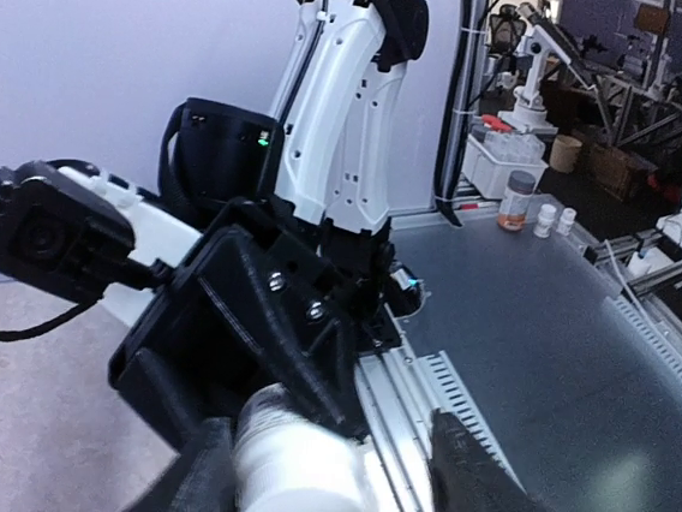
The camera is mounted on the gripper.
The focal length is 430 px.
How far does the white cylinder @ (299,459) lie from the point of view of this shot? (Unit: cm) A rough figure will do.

8

